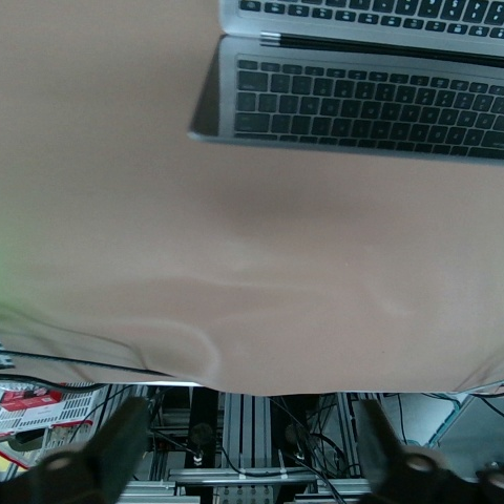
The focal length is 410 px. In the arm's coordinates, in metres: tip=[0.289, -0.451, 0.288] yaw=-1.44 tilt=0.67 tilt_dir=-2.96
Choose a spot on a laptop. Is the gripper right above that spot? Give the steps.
Laptop: at (394, 78)
Where the gripper would land: (252, 108)
Gap right in the picture ≈ 0.122 m
Gap up in the picture ≈ 0.029 m
Picture right, in the arm's axes = (cos(yaw), sin(yaw)) = (cos(-1.44), sin(-1.44)) = (0.130, -0.991)
Picture up, in the arm's axes = (-sin(yaw), cos(yaw)) = (0.991, 0.130)
Move = gap right * picture right + gap up * picture up = 0.122 * (0.130, -0.991) + 0.029 * (0.991, 0.130) = (0.045, -0.117) m
New position = tip + move = (0.289, -0.451) + (0.045, -0.117) = (0.334, -0.568) m
Distance to move = sqrt(0.045^2 + (-0.117)^2) = 0.125 m
Lined up (within 0.02 m)? 0.125 >= 0.02, so no
